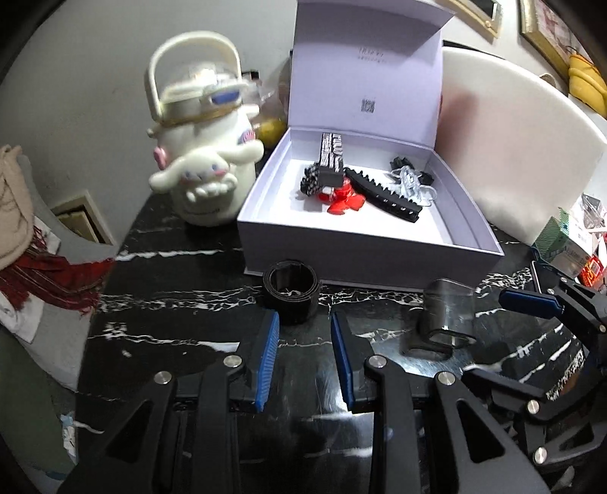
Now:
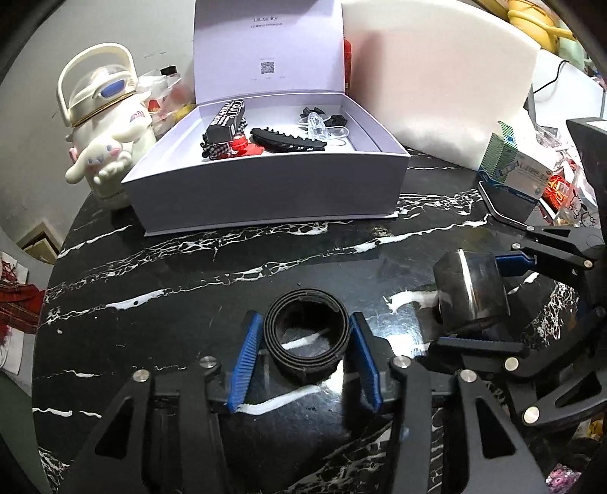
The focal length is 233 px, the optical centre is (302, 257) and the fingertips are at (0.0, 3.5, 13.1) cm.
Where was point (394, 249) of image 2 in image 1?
[470, 328]
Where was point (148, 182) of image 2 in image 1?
[269, 229]
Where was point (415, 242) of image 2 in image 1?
[483, 321]
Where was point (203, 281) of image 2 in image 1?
[319, 339]
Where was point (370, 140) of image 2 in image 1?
[463, 217]
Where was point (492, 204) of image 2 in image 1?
[538, 284]
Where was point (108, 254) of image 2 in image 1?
[192, 278]
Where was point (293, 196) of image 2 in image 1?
[402, 269]
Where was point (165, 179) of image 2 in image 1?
[287, 231]
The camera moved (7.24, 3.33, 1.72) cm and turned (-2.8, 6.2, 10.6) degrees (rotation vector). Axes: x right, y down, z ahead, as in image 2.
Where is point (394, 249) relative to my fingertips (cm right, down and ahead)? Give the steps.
Match in image 1: (470, 328)
Lens distortion: too large to triangulate
Estimated depth ≈ 16.4 cm
Right of the camera ≈ 6.8 cm
Down from the camera ≈ -0.5 cm
Offset = (right, down, depth) - fingertips = (6.8, -0.5, 16.4) - (0.0, 3.5, 13.1) = (6.8, -4.0, 3.3) cm
Would closing now pinch that exact spot? no
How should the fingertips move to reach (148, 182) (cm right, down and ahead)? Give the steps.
Match in image 1: (269, 229)
Lens distortion: too large to triangulate
Estimated depth ≈ 13.8 cm
Right of the camera ≈ -11.3 cm
Down from the camera ≈ -5.4 cm
Offset = (right, down, depth) - fingertips = (-11.3, -5.4, 13.8) - (0.0, 3.5, 13.1) = (-11.3, -8.9, 0.7) cm
Would closing now pinch that exact spot? no
